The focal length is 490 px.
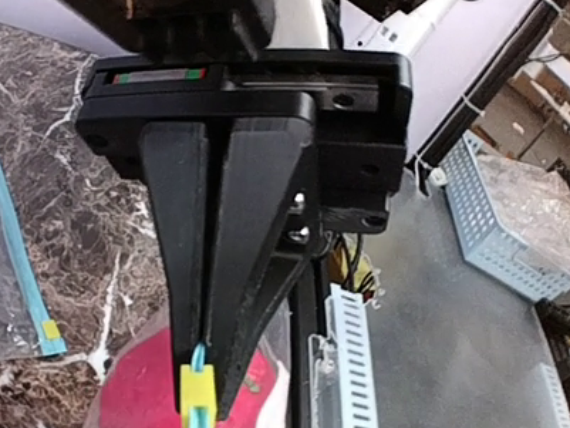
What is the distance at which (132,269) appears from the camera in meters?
0.372

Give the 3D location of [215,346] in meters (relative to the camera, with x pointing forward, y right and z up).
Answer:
(0.117, -0.017, -0.033)

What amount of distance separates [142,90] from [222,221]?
4.8 cm

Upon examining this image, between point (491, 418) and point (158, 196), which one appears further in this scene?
point (491, 418)

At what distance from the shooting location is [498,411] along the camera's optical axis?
0.485 m

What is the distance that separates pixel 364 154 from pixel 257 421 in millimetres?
98

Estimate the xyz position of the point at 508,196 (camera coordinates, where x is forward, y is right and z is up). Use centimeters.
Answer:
(79.7, 39.1, 3.6)

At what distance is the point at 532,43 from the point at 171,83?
2.169 ft

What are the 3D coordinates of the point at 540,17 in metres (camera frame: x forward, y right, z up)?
(0.603, 0.372, 0.283)

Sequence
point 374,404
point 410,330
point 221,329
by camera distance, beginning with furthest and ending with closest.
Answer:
point 410,330, point 374,404, point 221,329

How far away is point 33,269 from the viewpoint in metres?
0.324

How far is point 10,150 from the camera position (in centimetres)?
39.3

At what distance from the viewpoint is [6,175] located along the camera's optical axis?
14.57 inches

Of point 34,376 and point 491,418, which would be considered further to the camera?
point 491,418

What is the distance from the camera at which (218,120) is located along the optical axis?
128 millimetres

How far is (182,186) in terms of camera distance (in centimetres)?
12.4

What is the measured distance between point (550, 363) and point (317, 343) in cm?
43.4

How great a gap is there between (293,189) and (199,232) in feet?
0.086

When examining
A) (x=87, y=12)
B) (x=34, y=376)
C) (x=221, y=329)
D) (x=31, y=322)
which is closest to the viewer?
(x=87, y=12)

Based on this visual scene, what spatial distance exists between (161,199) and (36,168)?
1.080 ft

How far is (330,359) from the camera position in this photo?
0.410 meters

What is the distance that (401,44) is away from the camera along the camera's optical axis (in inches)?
16.94
